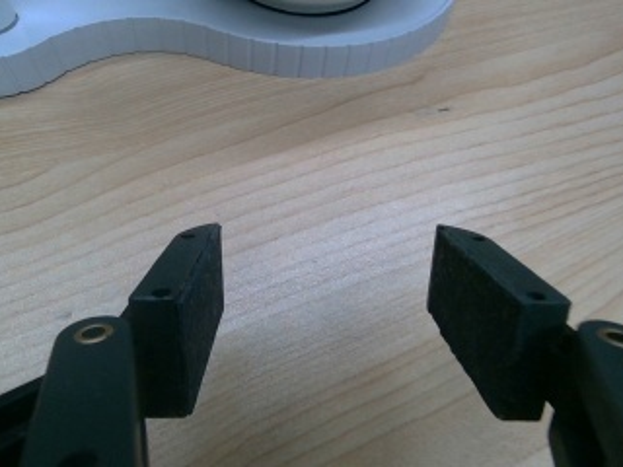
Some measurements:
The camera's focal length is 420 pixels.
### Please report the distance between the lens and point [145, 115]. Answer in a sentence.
In this image, the depth of point [145, 115] is roughly 15.9 centimetres.

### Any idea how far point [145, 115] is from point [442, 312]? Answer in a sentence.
Measured in 3D, the distance from point [145, 115] to point [442, 312] is 12.9 centimetres.

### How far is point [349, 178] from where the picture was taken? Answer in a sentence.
The photo places point [349, 178] at a depth of 15.5 centimetres.

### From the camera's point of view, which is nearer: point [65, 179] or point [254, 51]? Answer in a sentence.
Of point [65, 179] and point [254, 51], the camera is closer to point [65, 179].

